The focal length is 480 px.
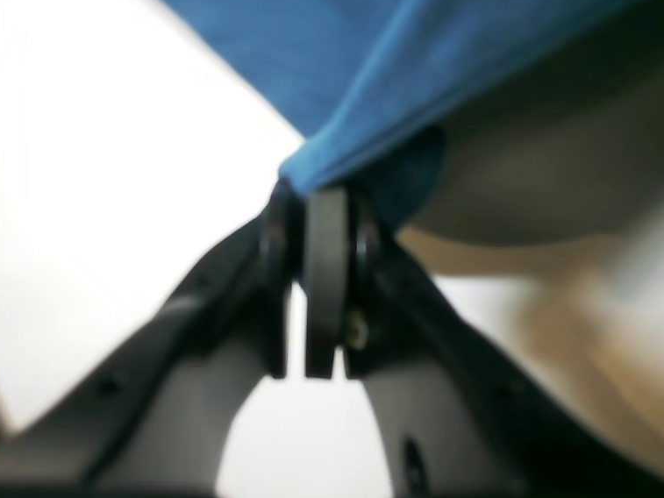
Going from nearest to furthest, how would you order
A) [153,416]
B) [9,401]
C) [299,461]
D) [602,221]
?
[153,416], [602,221], [299,461], [9,401]

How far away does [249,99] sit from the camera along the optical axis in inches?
9.42

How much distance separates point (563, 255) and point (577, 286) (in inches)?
0.48

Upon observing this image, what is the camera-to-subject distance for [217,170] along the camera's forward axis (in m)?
0.253

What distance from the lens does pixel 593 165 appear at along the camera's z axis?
6.80 inches

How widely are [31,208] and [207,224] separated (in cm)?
15.3

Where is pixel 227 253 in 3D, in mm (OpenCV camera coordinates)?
(-21, 1, 93)

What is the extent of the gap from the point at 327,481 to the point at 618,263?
166mm

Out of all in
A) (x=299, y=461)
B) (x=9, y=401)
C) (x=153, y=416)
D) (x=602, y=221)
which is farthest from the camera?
(x=9, y=401)

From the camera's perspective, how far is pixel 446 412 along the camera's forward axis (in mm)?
68

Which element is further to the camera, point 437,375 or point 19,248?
point 19,248

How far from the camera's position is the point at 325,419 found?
9.33 inches

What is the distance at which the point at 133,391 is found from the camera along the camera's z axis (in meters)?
0.061

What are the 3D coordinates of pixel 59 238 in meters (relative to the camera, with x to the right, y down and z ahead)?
(-0.183, -0.007, 0.310)

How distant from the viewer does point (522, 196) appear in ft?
0.601

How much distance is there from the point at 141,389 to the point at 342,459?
0.196 metres

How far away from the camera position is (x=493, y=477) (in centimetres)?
5.6

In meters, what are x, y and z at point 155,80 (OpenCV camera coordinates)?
(-0.101, -0.097, 0.265)

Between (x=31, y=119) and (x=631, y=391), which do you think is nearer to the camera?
(x=631, y=391)

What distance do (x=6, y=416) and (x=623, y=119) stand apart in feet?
1.386

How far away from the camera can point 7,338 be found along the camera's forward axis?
1.119 feet

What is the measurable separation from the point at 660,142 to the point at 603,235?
3.5 centimetres

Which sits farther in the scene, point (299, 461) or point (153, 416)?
point (299, 461)
